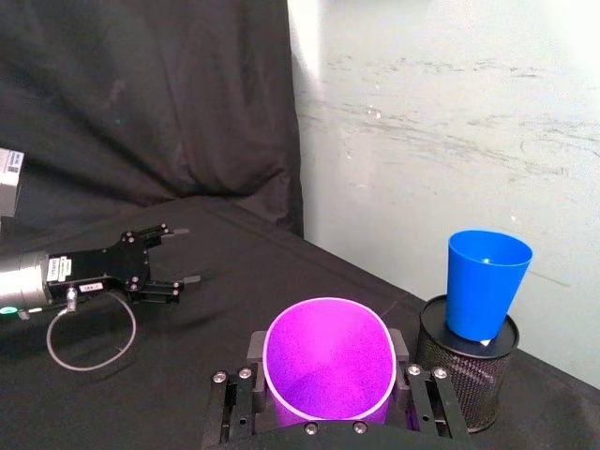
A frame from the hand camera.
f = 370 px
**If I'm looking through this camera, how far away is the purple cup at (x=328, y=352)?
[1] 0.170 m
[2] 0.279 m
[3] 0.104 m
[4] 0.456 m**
[1]

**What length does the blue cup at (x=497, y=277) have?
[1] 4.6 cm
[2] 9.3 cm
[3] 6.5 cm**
[2]

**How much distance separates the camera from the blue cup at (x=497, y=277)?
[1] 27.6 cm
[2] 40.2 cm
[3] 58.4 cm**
[1]

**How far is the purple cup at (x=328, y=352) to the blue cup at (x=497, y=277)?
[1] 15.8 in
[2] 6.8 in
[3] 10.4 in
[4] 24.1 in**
[2]

